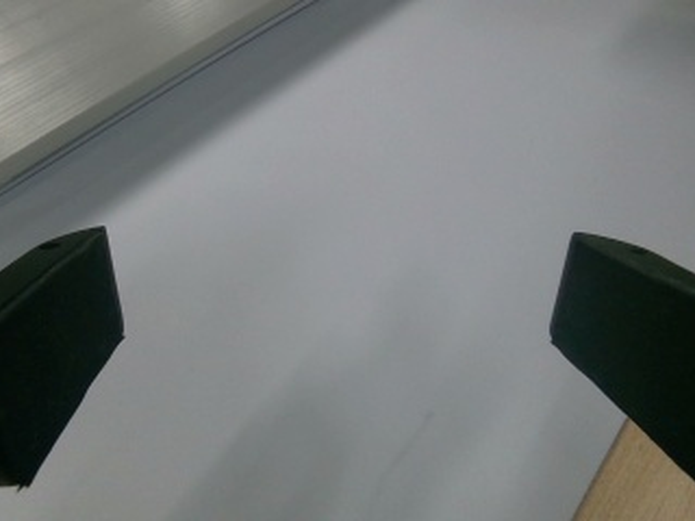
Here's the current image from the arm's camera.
closer one (the spot at (557, 68), the spot at (250, 283)) = The spot at (250, 283)
the spot at (3, 185)/the spot at (209, 354) farther from lens = The spot at (3, 185)
the spot at (242, 22)/the spot at (250, 339) closer to camera = The spot at (250, 339)
the spot at (526, 359) distance from lens = 15.9 cm
